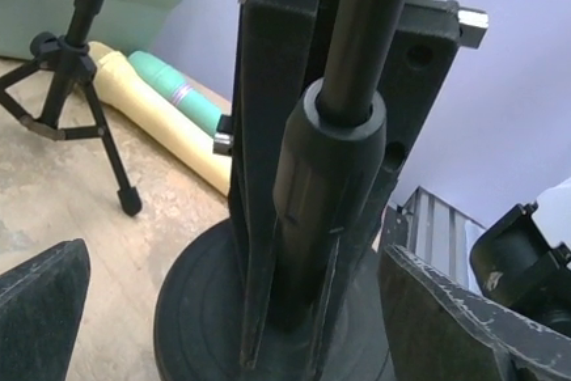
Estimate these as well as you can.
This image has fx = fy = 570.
[request] Estimate the distance between the fingertips and the small tripod at (62, 54). Reply in plain English.
[reply] The small tripod at (62, 54) lies roughly 30.1 cm from the fingertips.
[request] Along the gripper's pointing direction, how far is the fingertip plane from the cream microphone at (123, 90)? Reply in plain English.
[reply] The approach depth from the fingertips to the cream microphone at (123, 90) is about 31.3 cm.
[request] Give the lateral move that would center the gripper on the cream microphone at (123, 90). Reply in plain English.
[reply] The TCP must translate sideways to align with the cream microphone at (123, 90), by 11.8 cm left.
